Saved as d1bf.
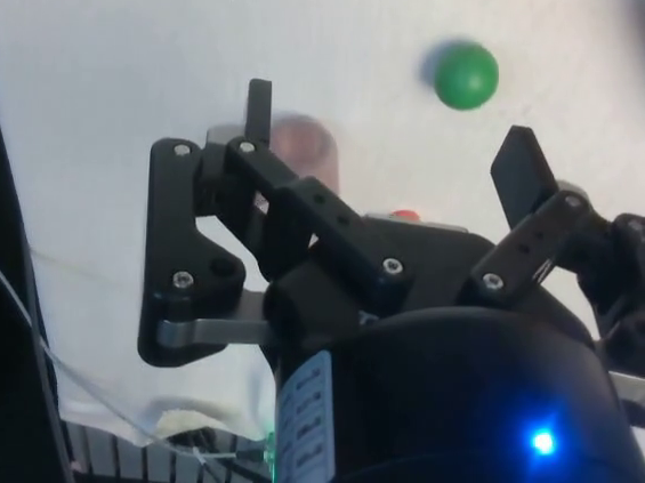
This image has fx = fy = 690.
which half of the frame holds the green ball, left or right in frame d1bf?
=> Right.
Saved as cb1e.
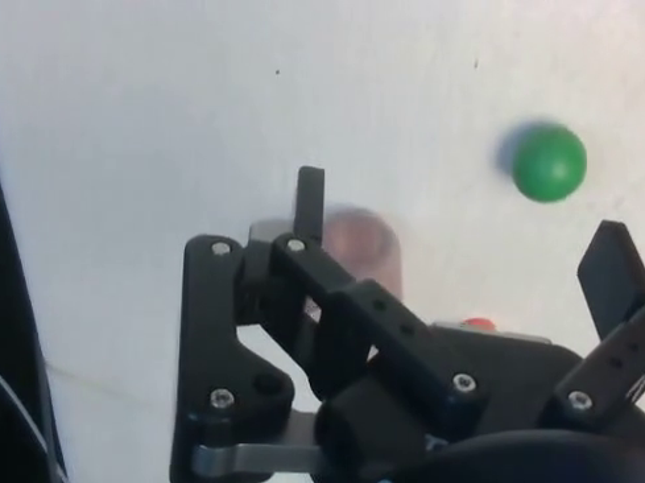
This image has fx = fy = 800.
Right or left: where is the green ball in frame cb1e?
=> Right.
